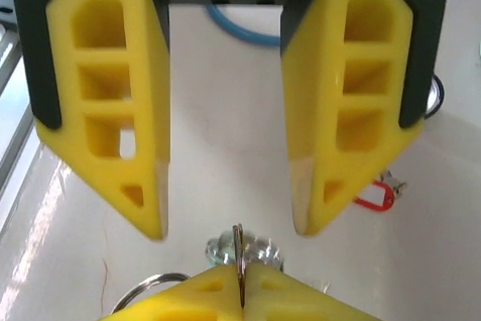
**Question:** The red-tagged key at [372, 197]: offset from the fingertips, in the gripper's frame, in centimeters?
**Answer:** 9.6 cm right, 9.2 cm down, 17.3 cm forward

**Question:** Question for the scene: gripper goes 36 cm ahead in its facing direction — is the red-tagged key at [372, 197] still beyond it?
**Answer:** no

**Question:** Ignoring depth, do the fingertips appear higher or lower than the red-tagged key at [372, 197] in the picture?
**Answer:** lower

